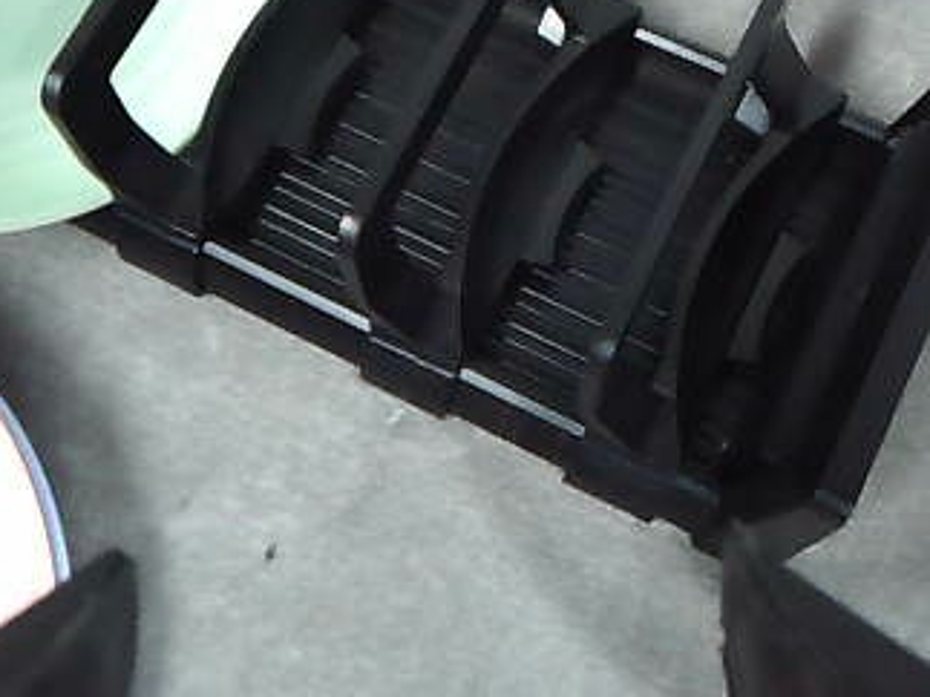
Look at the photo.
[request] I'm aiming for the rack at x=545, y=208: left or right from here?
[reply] right
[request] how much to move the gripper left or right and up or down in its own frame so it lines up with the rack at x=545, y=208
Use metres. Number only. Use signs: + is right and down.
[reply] 0.030, 0.028
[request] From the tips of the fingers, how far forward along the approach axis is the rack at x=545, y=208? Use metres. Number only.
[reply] 0.201
